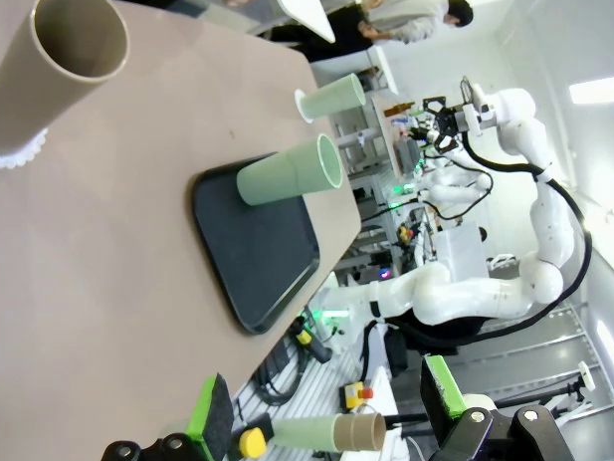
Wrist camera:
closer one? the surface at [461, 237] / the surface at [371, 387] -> surface at [371, 387]
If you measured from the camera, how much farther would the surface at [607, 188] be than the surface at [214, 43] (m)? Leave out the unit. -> 1.90
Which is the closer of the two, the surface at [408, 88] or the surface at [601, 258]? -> surface at [601, 258]
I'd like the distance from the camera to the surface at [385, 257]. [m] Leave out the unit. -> 2.62
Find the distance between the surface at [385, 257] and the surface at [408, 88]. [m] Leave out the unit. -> 2.77
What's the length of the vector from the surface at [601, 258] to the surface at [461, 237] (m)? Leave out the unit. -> 2.09
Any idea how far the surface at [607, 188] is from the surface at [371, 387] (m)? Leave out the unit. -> 3.05
